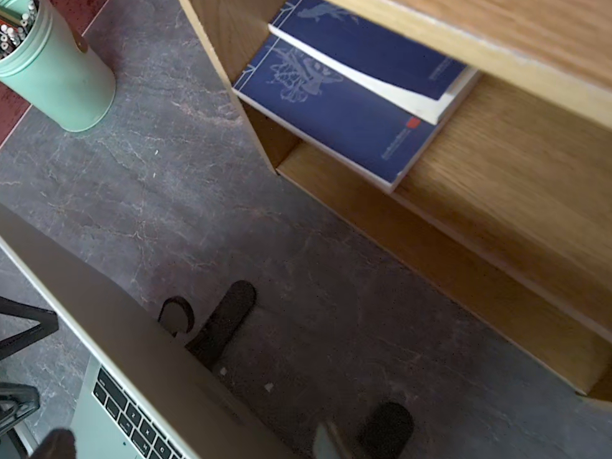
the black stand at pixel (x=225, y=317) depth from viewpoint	44 cm
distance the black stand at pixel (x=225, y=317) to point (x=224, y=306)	1 cm
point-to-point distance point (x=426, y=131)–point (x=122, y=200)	38 cm
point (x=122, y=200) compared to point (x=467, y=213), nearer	point (x=467, y=213)
